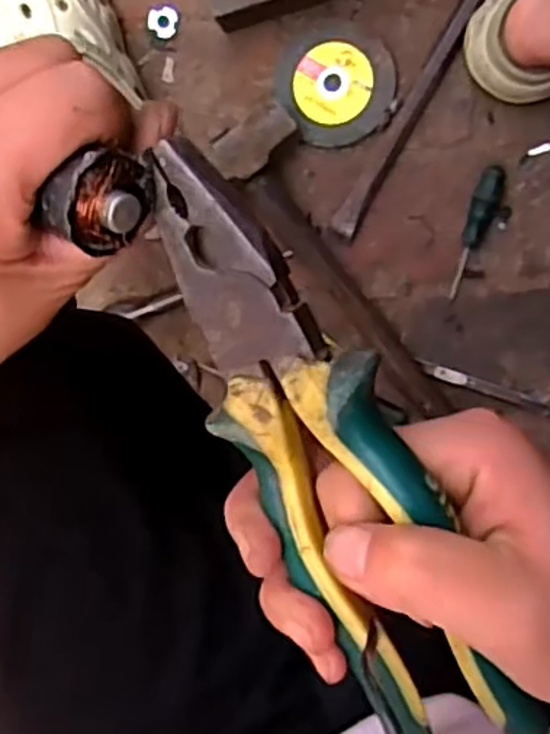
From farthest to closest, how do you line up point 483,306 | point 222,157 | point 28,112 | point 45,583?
1. point 483,306
2. point 222,157
3. point 45,583
4. point 28,112

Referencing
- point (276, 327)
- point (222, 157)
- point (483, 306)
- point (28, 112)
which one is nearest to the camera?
point (28, 112)

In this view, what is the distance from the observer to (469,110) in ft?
2.237

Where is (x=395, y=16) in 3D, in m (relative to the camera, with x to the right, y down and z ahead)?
(0.101, -0.293, 0.674)

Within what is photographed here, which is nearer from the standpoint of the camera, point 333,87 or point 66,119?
point 66,119

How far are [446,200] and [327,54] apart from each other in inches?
6.32

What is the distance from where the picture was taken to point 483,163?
0.692 meters

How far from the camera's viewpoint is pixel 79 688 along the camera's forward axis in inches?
14.26

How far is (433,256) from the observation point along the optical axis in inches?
27.83

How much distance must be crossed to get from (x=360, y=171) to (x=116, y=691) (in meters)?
0.478

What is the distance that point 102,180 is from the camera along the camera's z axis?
0.204 m

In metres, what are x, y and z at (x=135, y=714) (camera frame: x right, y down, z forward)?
(-0.063, 0.157, 0.373)

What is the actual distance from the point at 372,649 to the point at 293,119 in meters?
0.522

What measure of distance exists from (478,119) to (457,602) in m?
0.561

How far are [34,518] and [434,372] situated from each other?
451 mm

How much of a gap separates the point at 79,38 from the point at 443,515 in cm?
54.0

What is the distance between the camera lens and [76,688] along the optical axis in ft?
1.187

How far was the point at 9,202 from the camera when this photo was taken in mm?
197

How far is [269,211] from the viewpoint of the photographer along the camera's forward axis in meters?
0.674

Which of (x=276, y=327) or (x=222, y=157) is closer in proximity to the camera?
(x=276, y=327)

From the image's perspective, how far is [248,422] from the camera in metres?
0.227

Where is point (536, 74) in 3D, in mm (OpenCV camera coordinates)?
(196, -220, 612)
